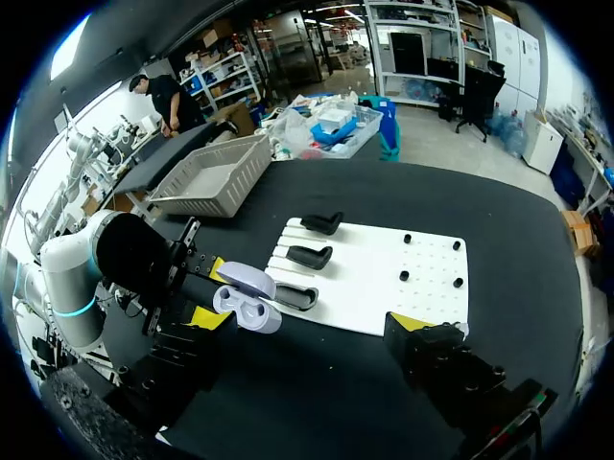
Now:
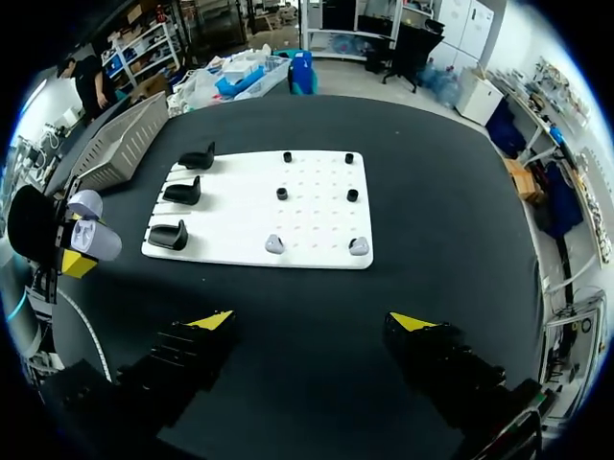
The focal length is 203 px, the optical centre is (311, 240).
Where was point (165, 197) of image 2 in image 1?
[288, 256]
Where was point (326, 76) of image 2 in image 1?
[403, 123]
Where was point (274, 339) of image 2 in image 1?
[379, 396]
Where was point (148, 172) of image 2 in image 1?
[254, 216]
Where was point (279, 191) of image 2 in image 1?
[403, 273]
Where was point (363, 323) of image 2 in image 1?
hidden
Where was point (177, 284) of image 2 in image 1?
[293, 339]
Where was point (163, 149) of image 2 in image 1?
[269, 195]
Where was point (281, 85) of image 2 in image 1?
[374, 139]
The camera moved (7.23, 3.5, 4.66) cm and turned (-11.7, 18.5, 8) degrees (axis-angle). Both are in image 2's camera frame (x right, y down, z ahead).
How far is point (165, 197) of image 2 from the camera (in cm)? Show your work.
In image 1: (288, 256)
Lens distortion: too large to triangulate
Estimated depth ≈ 21.0 cm
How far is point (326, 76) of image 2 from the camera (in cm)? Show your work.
In image 1: (403, 123)
Lens distortion: too large to triangulate
Estimated depth ≈ 182.5 cm
